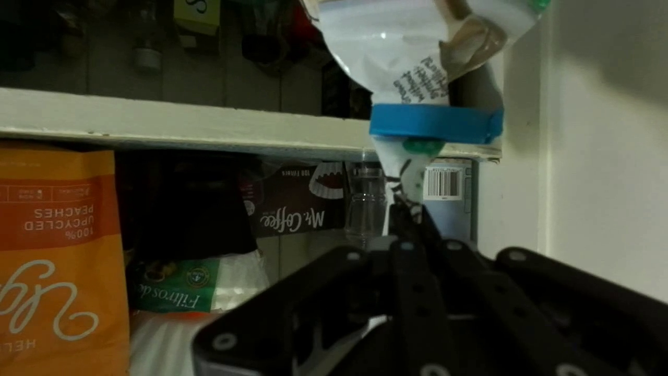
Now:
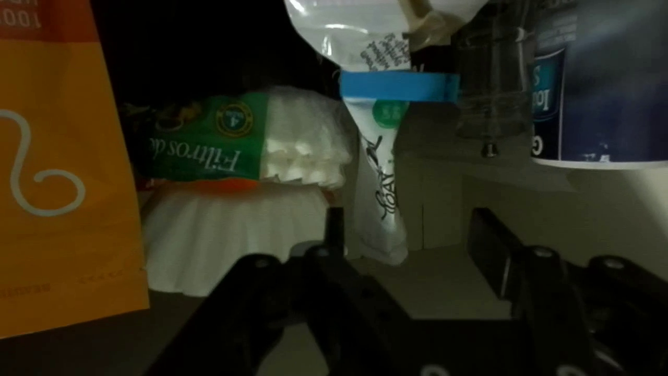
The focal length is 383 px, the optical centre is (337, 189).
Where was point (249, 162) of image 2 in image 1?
[204, 302]
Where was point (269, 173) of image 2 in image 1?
[216, 307]
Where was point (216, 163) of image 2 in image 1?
[184, 303]
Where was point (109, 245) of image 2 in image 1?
[108, 357]
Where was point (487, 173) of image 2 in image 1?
hidden
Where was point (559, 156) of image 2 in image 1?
hidden
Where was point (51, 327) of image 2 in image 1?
out of view
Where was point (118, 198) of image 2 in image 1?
[117, 326]
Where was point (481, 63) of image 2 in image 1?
[362, 211]
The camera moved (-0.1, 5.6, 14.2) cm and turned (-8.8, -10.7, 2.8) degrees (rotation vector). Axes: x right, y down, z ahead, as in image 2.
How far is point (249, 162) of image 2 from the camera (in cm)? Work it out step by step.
Same point in image 1: (204, 302)
Lens distortion: small
Without the rotation = (204, 302) rotated by (8.8, 10.7, -2.8) degrees = (287, 241)
Parallax in y = 241 − 162 = 79 px
Pixels from centre = 241 − 189 = 52 px
Depth = (focal length × move down − pixels from centre × move ahead) ÷ parallax = (383 × 5.6 − 52 × 14.2) ÷ 79 = (2144.8 − 738.4) ÷ 79 = 1406.4 ÷ 79 = 17.8 cm
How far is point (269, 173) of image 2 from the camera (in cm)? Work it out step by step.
Same point in image 1: (216, 307)
Lens distortion: small
Without the rotation = (216, 307) rotated by (8.8, 10.7, -2.8) degrees = (298, 245)
Parallax in y = 245 − 173 = 72 px
Pixels from centre = 245 − 189 = 56 px
Depth = (focal length × move down − pixels from centre × move ahead) ÷ parallax = (383 × 5.6 − 56 × 14.2) ÷ 72 = (2144.8 − 795.2) ÷ 72 = 1349.6 ÷ 72 = 18.7 cm
